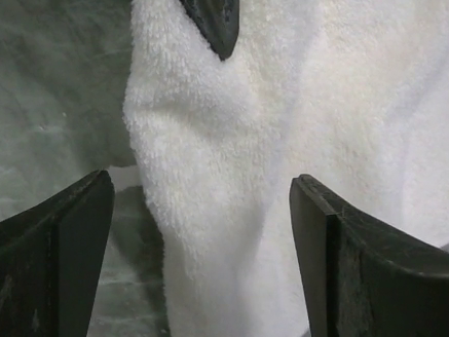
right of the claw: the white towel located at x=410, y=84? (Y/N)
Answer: Y
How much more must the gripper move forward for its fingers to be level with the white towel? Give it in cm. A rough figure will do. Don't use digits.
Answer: Seven centimetres
